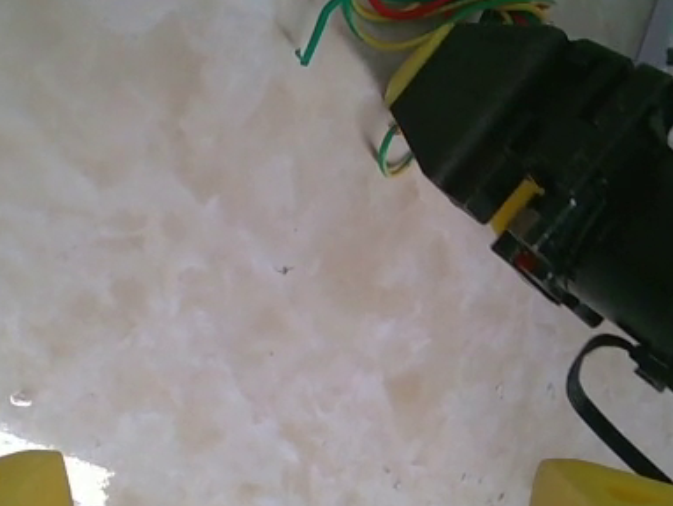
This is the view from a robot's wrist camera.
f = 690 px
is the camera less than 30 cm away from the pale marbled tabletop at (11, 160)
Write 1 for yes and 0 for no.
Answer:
1
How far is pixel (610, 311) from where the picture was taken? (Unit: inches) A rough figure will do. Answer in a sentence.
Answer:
The depth of pixel (610, 311) is 8 in.
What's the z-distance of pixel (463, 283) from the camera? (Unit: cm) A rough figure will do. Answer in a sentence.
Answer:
Relative to the camera, pixel (463, 283) sits at a depth of 35 cm.
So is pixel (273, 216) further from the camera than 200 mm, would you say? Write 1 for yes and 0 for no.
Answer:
1
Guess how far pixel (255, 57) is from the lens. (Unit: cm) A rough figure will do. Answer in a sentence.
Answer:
The camera is separated from pixel (255, 57) by 25 cm.
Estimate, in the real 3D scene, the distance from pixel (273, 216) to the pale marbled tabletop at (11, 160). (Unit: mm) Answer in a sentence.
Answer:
Measured point to point, pixel (273, 216) and the pale marbled tabletop at (11, 160) are 100 mm apart.
